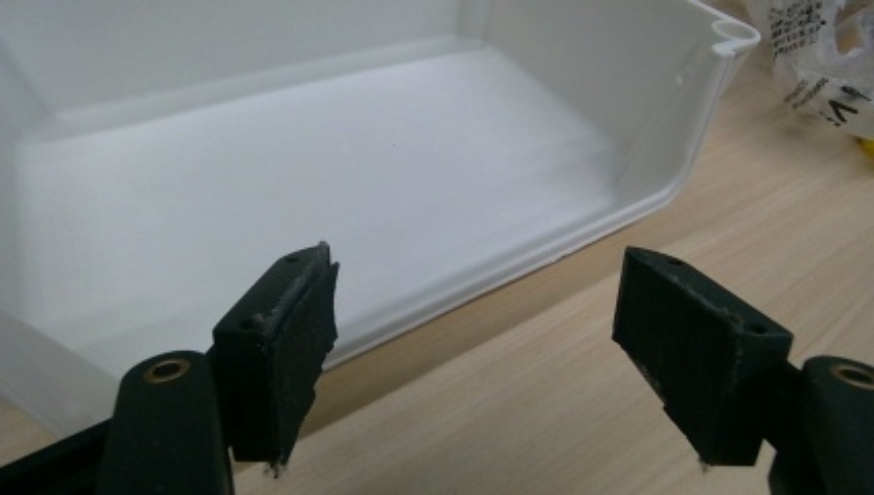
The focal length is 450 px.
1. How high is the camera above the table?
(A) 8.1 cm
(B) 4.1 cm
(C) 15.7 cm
C
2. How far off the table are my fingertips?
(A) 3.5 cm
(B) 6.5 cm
B
